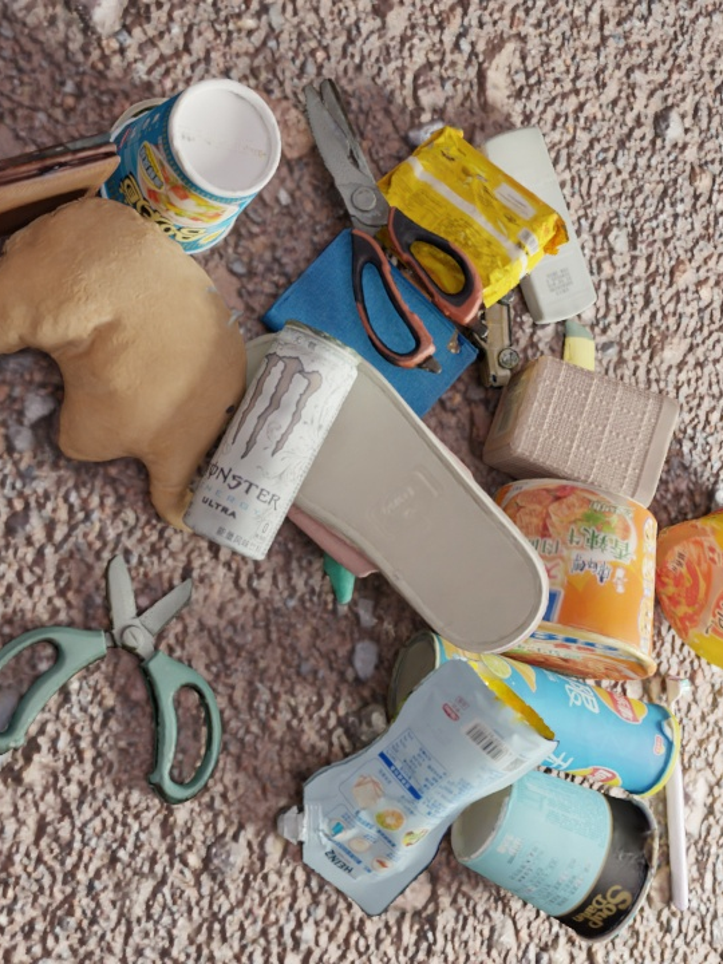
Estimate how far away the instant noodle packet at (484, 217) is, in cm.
88.9
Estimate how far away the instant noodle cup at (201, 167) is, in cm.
76.7
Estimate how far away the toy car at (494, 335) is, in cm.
92.0
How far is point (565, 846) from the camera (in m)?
0.837
